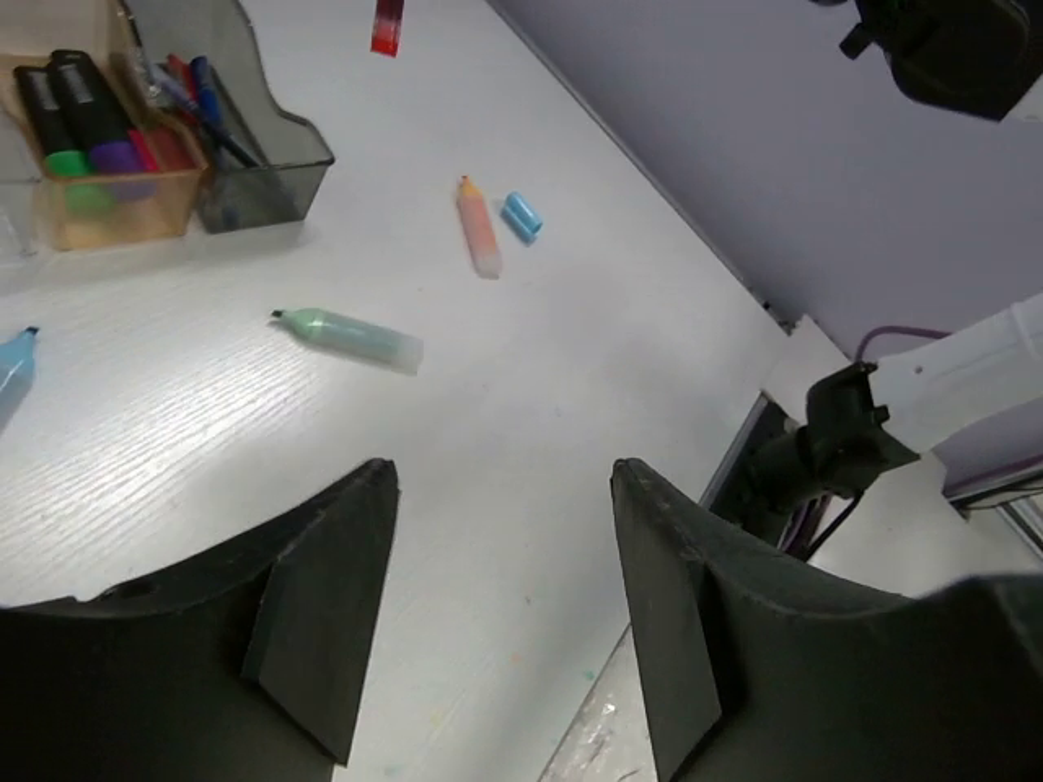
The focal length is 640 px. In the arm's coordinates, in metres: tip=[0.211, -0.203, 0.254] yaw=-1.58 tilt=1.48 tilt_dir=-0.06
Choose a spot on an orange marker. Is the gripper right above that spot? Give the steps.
Orange marker: at (476, 220)
Where the gripper would land: (285, 658)
Offset right in the image ≈ 0.087 m
Offset up in the image ≈ 0.364 m
Image right, in the arm's axes = (cos(yaw), sin(yaw)) = (cos(-1.58), sin(-1.58)) = (-0.009, -1.000)
Image up, in the arm's axes = (-sin(yaw), cos(yaw)) = (1.000, -0.009)
Move = offset right × image right + offset up × image up = 0.087 × (-0.009, -1.000) + 0.364 × (1.000, -0.009) = (0.363, -0.090) m
Target = tip + move = (0.211, -0.203) + (0.363, -0.090) = (0.574, -0.293) m
Length of the move = √(0.363² + (-0.090)²) = 0.374 m
Lined up (within 0.02 m)? 0.374 ≥ 0.02, so no
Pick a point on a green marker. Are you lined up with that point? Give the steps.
Green marker: at (364, 341)
Where the gripper would land: (285, 658)
Offset right in the image ≈ 0.010 m
Offset up in the image ≈ 0.204 m
Image right, in the arm's axes = (cos(yaw), sin(yaw)) = (cos(-1.58), sin(-1.58)) = (-0.009, -1.000)
Image up, in the arm's axes = (-sin(yaw), cos(yaw)) = (1.000, -0.009)
Move = offset right × image right + offset up × image up = 0.010 × (-0.009, -1.000) + 0.204 × (1.000, -0.009) = (0.204, -0.012) m
Target = tip + move = (0.211, -0.203) + (0.204, -0.012) = (0.415, -0.215) m
Length of the move = √(0.204² + (-0.012)²) = 0.204 m
Lined up (within 0.02 m)? 0.204 ≥ 0.02, so no
